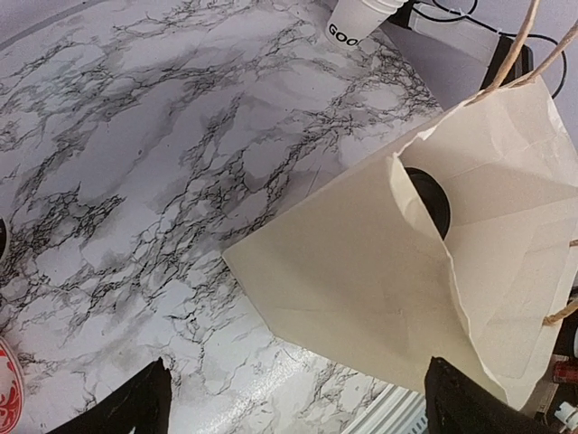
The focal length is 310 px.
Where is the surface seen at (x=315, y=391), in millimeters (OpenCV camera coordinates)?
(25, 201, 325)

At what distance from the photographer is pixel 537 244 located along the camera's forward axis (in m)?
0.177

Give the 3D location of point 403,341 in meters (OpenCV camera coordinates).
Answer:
(0.045, 0.049, 0.115)

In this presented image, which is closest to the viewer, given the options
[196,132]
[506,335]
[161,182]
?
[506,335]

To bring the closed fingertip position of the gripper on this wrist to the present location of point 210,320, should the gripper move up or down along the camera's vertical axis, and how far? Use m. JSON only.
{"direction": "down", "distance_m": 0.049}

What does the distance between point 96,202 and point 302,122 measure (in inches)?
10.87

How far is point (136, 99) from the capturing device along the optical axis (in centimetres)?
31.7

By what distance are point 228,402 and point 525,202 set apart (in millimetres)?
359

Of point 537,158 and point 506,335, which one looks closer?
point 506,335

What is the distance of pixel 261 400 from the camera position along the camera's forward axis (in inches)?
11.82

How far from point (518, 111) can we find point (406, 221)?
208 millimetres

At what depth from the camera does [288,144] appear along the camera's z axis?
0.379 metres

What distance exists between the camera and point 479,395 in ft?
0.207

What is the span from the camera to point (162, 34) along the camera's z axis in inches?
13.59

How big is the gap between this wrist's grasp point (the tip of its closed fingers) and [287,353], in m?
0.250

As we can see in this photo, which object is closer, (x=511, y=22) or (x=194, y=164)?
(x=194, y=164)

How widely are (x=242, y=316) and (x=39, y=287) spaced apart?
22.8 centimetres

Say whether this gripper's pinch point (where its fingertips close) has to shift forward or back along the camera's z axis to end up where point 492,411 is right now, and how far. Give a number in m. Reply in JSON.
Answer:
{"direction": "back", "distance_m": 0.038}

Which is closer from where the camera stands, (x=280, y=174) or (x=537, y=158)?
(x=537, y=158)

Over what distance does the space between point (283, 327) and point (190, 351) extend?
4.21 inches

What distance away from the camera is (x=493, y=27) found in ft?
1.328

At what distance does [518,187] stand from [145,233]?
0.369m

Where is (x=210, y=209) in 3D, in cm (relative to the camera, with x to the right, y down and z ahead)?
(-9.2, -1.5, 32.6)

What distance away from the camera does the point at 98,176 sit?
0.285m

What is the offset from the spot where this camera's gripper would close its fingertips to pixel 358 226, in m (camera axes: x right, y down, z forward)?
(0.021, -0.052, 0.010)

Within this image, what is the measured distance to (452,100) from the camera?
56.1 centimetres

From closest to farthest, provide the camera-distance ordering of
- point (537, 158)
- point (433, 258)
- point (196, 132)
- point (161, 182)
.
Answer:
point (433, 258) < point (537, 158) < point (161, 182) < point (196, 132)
